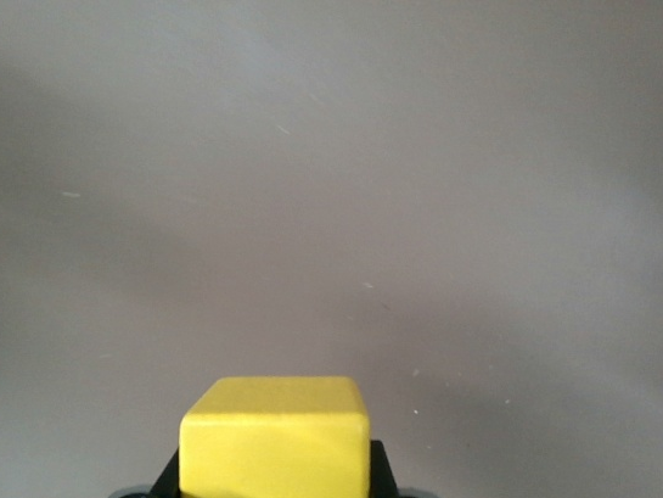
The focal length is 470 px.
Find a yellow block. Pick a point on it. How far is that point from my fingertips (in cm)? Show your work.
Where the fingertips would meet: pixel (285, 465), depth ≈ 16.4 cm
Yellow block: pixel (274, 453), depth ≈ 12.2 cm
Forward = object depth - fingertip depth = 12.2 - 16.4 = -4.2 cm
Right of the fingertips ≈ 0.0 cm
Down from the fingertips ≈ -1.9 cm
Total distance = √(forward² + right² + down²) = √((-4.2)² + 0.0² + (-1.9)²) = 4.6 cm
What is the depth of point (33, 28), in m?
0.37
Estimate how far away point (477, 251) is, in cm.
37.0
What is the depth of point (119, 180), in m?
0.39
